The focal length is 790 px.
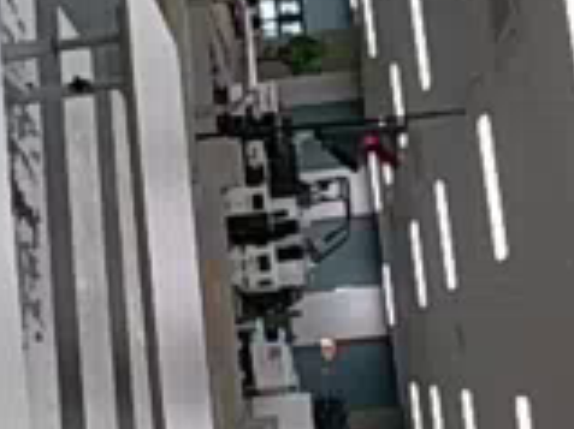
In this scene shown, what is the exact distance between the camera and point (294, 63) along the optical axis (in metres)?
11.50

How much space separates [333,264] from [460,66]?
4626 mm

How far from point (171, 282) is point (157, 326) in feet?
0.58

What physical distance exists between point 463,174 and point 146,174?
7.06 metres

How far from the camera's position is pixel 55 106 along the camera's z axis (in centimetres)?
344.9

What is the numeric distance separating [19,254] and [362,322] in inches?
369.41

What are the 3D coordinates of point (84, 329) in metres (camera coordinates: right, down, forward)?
(-0.909, 0.518, 3.414)

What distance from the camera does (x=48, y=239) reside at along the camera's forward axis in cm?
308.6

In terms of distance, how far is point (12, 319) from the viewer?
25.96 inches

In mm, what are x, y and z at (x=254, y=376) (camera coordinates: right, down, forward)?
(-428, 2056, 9779)

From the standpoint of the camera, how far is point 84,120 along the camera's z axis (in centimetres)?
389.0

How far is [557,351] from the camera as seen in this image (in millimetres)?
5644

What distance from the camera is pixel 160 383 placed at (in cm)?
129.7

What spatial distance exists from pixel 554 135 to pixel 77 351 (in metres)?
3.56

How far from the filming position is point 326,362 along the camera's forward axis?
11785mm

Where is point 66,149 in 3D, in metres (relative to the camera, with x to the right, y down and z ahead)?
(-1.009, -0.295, 3.528)

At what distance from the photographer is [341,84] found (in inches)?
447.78

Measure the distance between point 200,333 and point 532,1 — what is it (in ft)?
15.18
